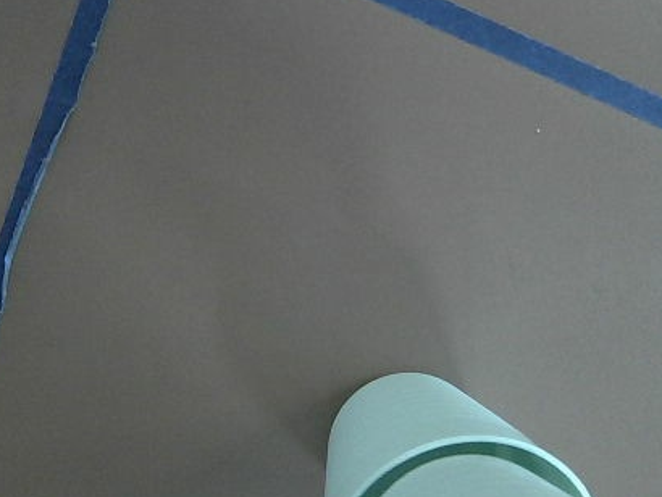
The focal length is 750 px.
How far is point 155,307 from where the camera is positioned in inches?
10.30

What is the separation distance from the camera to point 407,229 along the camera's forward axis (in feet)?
0.878

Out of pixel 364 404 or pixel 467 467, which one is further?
pixel 364 404

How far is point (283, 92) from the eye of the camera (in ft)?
0.837

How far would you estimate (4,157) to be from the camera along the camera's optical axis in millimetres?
248

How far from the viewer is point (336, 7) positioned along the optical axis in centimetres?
25.3

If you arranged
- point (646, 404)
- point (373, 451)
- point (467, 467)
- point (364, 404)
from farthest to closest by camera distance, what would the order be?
point (646, 404) > point (364, 404) > point (373, 451) > point (467, 467)

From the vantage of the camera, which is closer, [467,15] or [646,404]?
[467,15]

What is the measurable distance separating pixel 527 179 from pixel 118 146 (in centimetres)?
14.3

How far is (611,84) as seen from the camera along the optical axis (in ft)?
0.876

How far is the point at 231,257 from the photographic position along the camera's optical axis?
26.2 cm

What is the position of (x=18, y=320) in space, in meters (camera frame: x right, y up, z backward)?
(-0.108, -0.025, -0.257)

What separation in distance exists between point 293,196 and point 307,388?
2.77 inches

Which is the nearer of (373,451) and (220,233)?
(373,451)

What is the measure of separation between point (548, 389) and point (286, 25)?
16.3 centimetres

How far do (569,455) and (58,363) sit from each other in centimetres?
19.3

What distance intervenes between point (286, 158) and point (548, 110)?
9.3cm

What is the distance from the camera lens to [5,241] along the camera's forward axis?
0.252 meters

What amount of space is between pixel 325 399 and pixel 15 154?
0.450 ft

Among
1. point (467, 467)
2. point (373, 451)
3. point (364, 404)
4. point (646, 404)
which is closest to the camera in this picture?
point (467, 467)

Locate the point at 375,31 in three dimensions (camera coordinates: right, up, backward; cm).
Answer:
(1.5, 7.3, -25.5)

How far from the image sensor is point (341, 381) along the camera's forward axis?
0.896 ft

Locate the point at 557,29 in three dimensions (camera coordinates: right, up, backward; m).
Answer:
(0.078, 0.075, -0.262)
